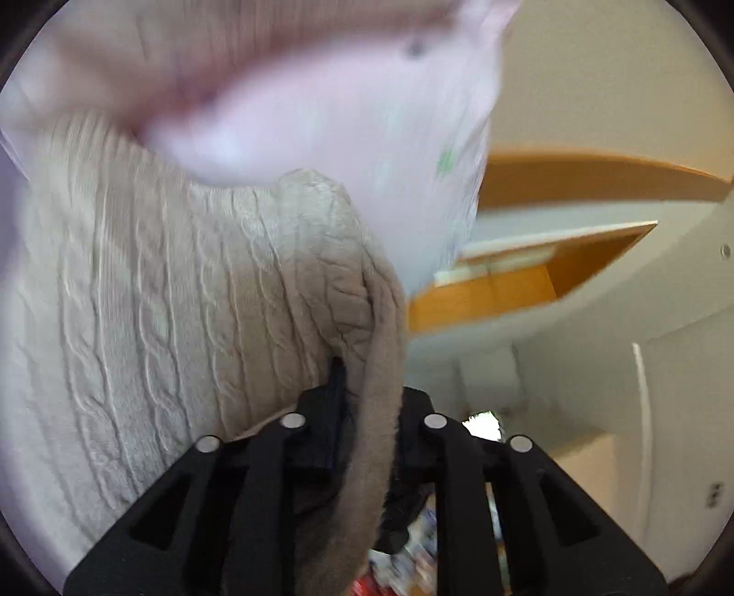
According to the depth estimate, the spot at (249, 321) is 0.102 meters from the camera.
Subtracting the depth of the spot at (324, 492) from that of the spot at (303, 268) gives 0.036 meters.
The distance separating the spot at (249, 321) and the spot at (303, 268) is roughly 0.030 meters.
